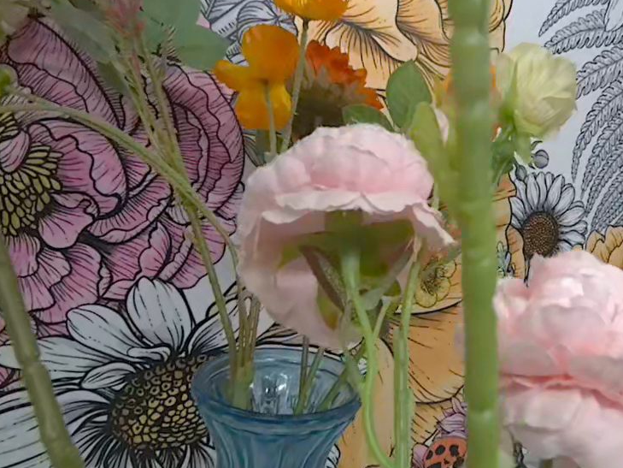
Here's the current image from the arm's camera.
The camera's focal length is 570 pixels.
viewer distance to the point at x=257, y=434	329 millimetres
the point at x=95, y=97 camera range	517 millimetres
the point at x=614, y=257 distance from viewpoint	663 millimetres
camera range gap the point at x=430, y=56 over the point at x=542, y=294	411 millimetres
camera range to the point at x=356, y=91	497 millimetres
